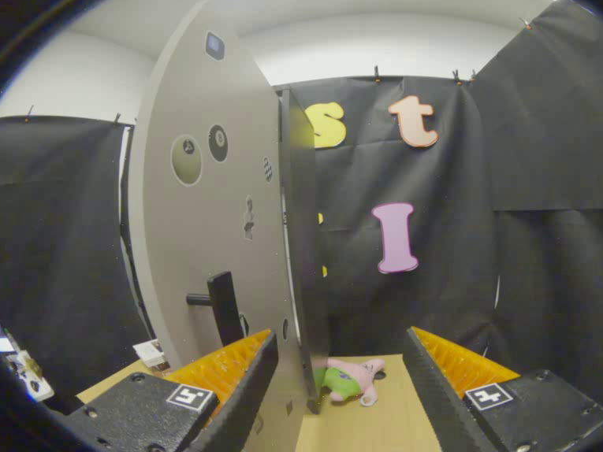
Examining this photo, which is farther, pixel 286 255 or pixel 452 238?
pixel 452 238

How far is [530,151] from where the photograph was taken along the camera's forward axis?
525 mm

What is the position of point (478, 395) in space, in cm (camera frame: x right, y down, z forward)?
(6.5, 7.6, 5.6)

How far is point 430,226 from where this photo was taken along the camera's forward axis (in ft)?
2.811

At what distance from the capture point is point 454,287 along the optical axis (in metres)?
0.824

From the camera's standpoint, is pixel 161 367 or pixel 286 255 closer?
pixel 286 255

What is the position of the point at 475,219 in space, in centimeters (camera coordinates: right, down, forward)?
(65.0, -3.5, 79.4)

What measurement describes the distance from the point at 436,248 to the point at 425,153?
16.59 inches

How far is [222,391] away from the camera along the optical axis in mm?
83

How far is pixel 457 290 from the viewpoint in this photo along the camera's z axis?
81.8 cm

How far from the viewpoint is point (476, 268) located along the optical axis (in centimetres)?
79.2

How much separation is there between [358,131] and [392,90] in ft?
0.940

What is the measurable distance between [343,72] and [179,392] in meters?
1.287

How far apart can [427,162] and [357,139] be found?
0.960 ft

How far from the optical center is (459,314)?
0.811 metres

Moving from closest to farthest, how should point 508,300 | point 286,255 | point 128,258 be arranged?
point 286,255 → point 508,300 → point 128,258

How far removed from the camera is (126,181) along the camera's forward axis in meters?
1.146

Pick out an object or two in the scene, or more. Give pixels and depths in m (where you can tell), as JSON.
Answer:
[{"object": "grey cabinet door", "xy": [210, 208]}, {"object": "small white box", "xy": [150, 353], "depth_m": 0.717}, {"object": "black lever handle", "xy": [221, 306]}]
